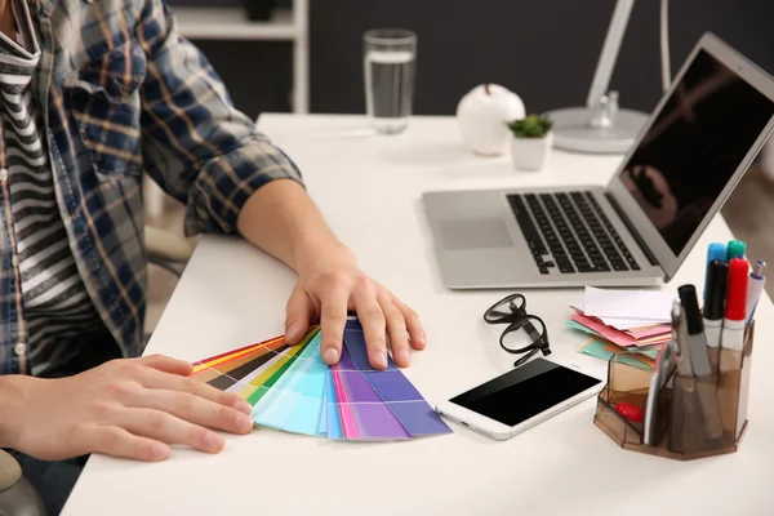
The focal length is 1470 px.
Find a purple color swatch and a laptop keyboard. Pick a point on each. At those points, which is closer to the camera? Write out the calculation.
Purple color swatch: at (383, 395), depth ≈ 126.3 cm
Laptop keyboard: at (570, 234), depth ≈ 159.7 cm
Comparison: 126.3 < 159.7
Answer: purple color swatch
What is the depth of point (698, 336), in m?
1.157
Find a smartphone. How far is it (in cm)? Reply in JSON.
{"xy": [521, 397], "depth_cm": 126.3}
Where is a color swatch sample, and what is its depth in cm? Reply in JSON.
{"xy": [321, 388], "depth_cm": 127.1}
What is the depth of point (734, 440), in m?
1.197
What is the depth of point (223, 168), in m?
1.663
